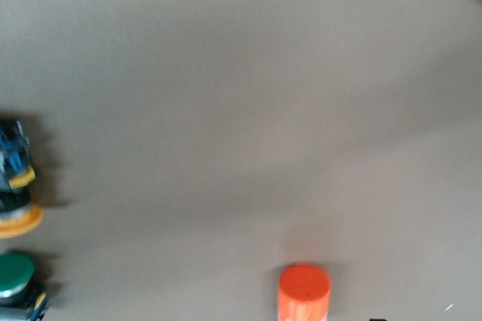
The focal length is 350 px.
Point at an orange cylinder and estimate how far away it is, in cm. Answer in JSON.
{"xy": [302, 284], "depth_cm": 30.3}
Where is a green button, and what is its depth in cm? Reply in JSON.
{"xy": [14, 266], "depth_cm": 29.3}
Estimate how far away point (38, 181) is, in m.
0.26
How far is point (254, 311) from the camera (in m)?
0.36
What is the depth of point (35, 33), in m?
0.20
